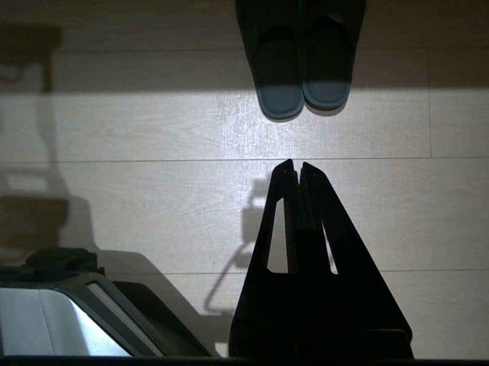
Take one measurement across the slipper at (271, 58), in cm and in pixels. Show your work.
Real size: about 8.7 cm
Edges: (248, 60), (298, 57)
Size in pixels = sqrt((298 - 248)^2 + (60 - 57)^2) = 50 px
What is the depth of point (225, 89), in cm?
57.6
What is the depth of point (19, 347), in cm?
32.2
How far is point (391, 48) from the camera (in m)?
0.58
